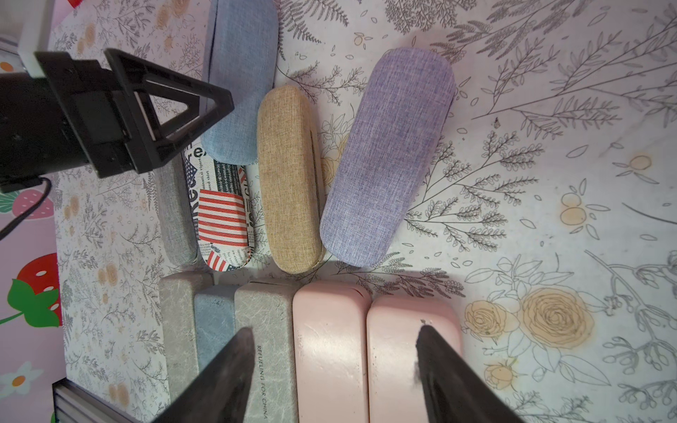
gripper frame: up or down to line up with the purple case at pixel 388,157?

Up

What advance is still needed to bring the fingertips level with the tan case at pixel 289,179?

13.9 cm

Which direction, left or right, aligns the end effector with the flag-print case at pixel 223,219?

Left

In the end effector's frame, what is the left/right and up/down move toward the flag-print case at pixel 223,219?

Left by 12.1 cm, down by 3.5 cm

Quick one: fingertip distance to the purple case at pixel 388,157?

12.8 cm

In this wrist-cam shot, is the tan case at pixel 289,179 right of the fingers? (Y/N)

N

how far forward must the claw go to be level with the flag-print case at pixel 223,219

15.9 cm

